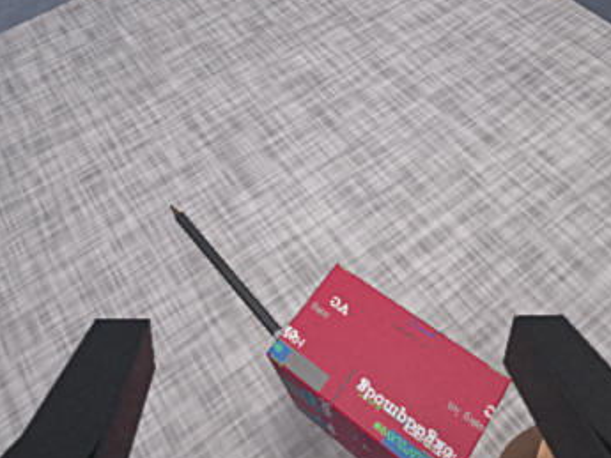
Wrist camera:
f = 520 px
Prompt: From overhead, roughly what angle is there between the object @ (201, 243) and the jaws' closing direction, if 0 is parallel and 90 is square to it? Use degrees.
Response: about 51 deg

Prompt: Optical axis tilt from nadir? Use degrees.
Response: about 27 deg

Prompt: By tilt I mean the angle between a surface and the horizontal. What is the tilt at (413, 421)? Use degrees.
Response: about 0 deg

